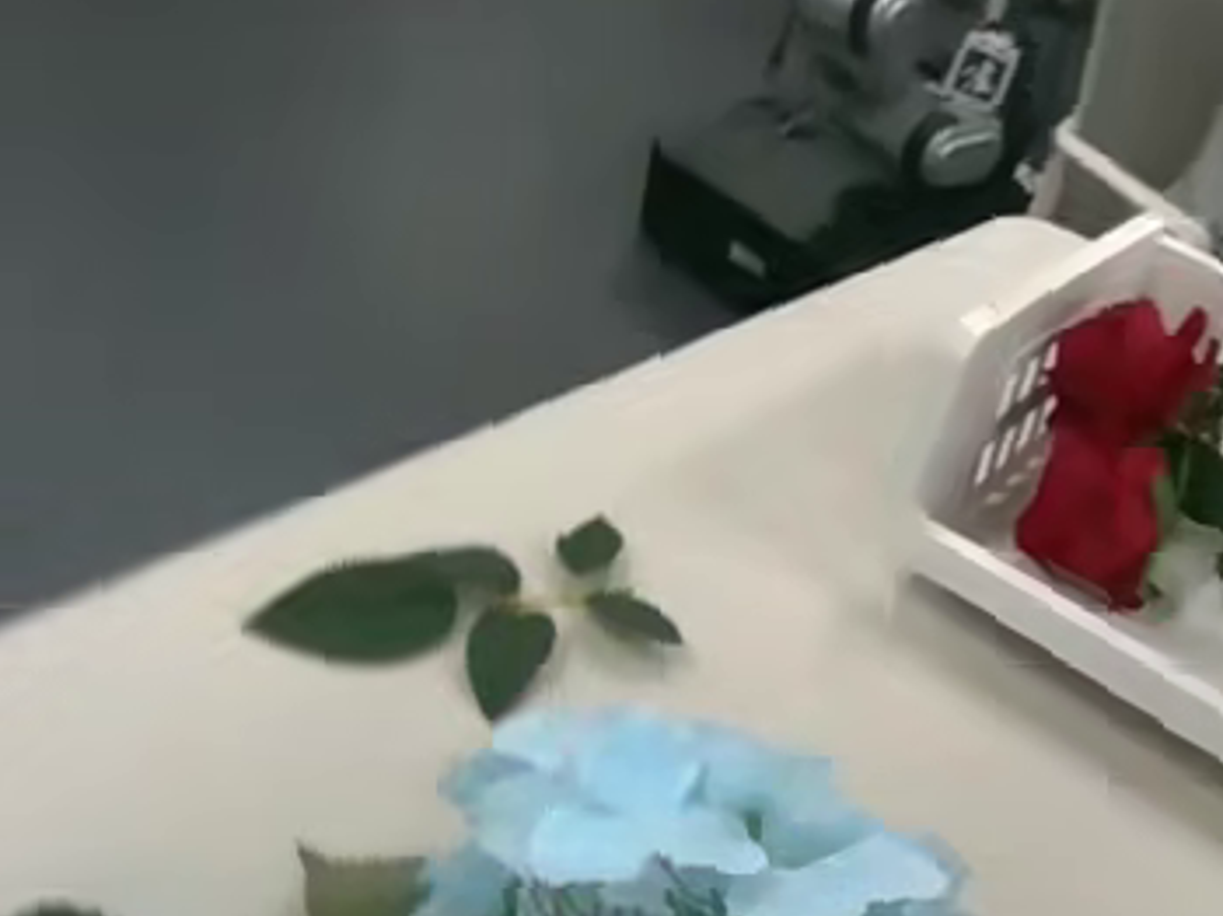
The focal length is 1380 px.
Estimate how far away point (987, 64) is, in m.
2.028
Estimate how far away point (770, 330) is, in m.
0.785
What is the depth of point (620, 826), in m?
0.365
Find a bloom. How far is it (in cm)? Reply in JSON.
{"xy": [1105, 519], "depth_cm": 62.9}
